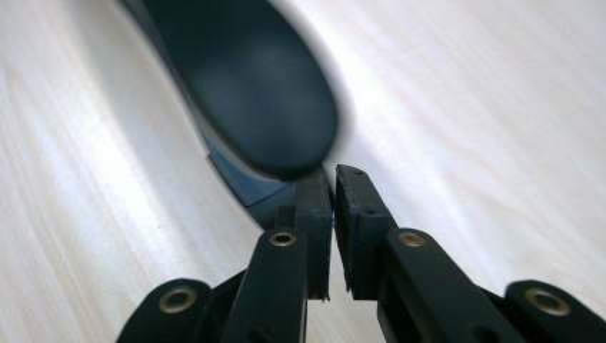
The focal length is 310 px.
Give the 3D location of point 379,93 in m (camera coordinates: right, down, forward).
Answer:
(0.045, -0.046, 0.182)

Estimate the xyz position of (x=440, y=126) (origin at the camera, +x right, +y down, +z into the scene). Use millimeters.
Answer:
(80, -26, 179)

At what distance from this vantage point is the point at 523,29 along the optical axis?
0.20 meters

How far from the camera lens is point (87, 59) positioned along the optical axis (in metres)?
0.18

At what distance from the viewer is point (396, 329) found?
0.06 metres

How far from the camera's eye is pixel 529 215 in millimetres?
170

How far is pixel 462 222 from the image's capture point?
16.7cm

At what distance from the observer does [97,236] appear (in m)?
0.16

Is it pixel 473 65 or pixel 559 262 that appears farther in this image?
pixel 473 65

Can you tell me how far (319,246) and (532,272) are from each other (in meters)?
0.15

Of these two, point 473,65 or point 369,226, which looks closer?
point 369,226

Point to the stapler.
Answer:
(250, 79)

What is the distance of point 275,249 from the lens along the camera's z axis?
0.222 ft

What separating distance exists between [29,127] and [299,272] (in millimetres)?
187

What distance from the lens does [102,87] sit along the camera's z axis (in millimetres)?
174

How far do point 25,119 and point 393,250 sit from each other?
0.669 ft

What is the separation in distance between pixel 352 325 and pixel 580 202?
146mm

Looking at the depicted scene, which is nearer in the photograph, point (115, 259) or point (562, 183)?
point (115, 259)
